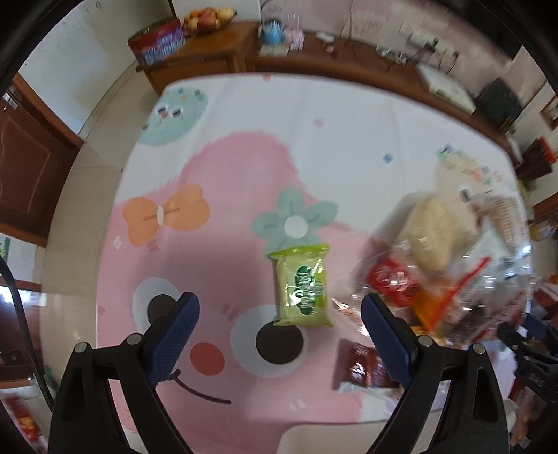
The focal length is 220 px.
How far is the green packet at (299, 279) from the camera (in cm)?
17.8
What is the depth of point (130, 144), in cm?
102.1
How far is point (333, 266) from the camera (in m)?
0.182
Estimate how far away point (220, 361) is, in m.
0.164
